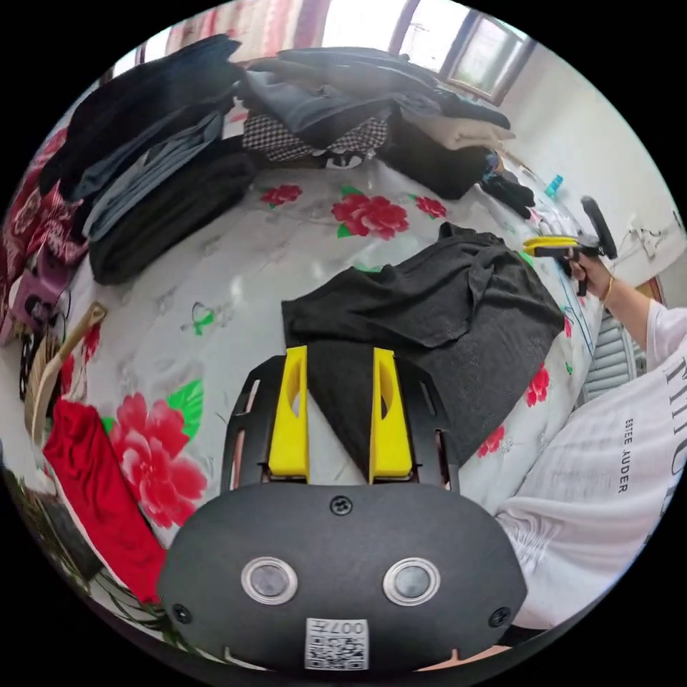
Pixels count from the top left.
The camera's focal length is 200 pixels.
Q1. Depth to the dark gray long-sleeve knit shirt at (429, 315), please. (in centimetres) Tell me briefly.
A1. 26.5 centimetres from the camera.

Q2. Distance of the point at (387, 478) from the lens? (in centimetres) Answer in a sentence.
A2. Its depth is about 6.1 centimetres.

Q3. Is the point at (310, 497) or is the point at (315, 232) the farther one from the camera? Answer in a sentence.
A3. It would be the point at (315, 232).

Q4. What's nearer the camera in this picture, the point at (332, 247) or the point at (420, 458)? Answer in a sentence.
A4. The point at (420, 458) is nearer the lens.

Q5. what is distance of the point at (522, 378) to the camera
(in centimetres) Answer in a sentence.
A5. It's about 25.7 centimetres away.

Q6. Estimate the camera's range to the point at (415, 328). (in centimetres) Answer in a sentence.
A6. I'd say 25.9 centimetres.

